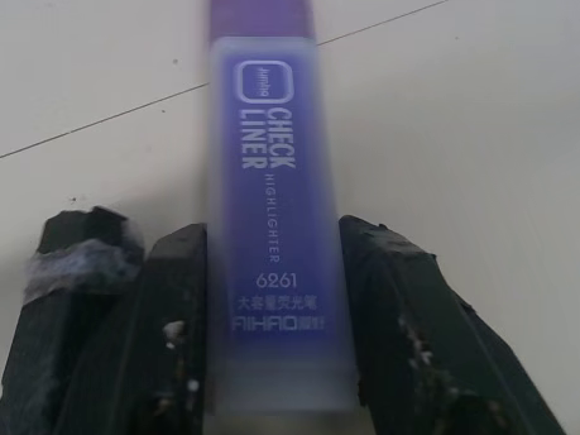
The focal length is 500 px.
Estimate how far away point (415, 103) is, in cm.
12.2
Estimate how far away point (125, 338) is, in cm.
6.2
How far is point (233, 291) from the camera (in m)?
0.083
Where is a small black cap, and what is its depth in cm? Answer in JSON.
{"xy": [73, 269], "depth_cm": 8.2}
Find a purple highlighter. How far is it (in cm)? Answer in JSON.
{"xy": [265, 181], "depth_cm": 9.2}
